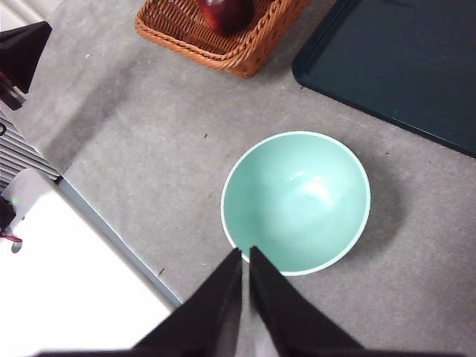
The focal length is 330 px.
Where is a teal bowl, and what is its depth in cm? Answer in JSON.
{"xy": [296, 193], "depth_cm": 31.7}
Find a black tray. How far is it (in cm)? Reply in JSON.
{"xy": [396, 59], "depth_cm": 33.4}
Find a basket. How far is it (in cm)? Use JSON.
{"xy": [172, 24], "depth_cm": 45.1}
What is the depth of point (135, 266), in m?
0.37
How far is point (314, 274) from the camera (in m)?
0.29
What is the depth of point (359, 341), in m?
0.26
